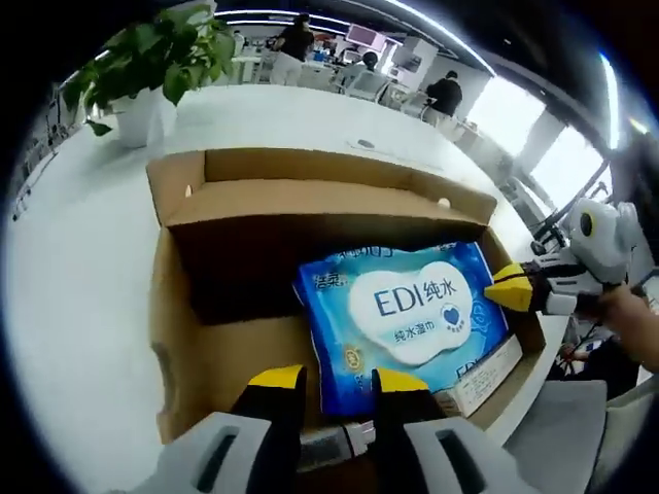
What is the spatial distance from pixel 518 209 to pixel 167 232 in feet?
8.004

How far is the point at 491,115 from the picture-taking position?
2763mm

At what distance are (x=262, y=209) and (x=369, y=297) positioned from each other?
0.087 m

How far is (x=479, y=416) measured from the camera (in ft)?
0.311

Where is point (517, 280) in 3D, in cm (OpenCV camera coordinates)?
(15.6, 1.1, 14.4)

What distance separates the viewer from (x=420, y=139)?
2.057ft

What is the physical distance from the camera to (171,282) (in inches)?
3.36

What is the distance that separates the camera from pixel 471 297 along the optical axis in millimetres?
160

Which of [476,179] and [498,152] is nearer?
[476,179]

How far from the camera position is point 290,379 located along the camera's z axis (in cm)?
9.1

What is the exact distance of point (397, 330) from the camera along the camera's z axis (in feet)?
0.439

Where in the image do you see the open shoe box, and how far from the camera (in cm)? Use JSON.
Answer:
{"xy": [175, 309], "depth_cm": 8.7}

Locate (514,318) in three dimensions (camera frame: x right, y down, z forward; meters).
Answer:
(0.178, 0.052, 0.165)

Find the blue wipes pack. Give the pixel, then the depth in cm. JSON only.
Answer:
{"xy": [407, 319], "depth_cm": 13.9}

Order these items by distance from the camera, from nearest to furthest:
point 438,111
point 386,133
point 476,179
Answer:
point 386,133 < point 476,179 < point 438,111

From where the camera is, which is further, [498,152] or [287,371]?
[498,152]

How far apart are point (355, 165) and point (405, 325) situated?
21.8cm

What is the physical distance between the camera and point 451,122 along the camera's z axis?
2598mm

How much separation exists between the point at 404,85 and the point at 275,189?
12.023ft
